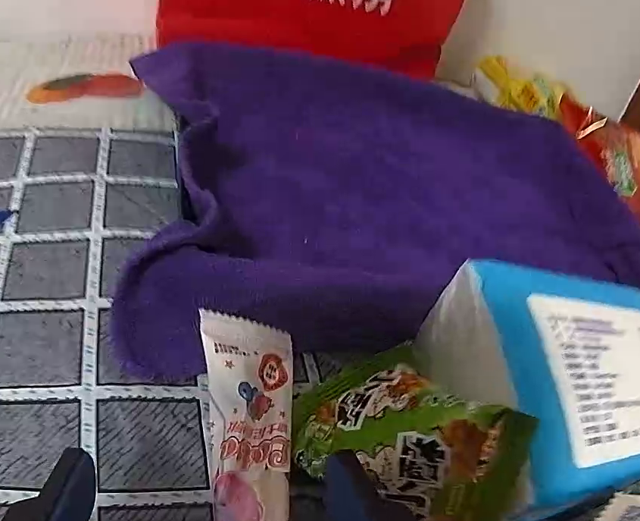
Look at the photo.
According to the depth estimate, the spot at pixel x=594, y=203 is 33.6 centimeters from the camera.
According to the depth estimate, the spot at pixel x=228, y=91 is 28.1 centimeters from the camera.
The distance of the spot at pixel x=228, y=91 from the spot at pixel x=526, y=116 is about 26.3 centimeters.
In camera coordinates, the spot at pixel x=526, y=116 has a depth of 37.9 centimeters.
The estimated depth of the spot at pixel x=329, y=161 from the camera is 27.7 centimeters.
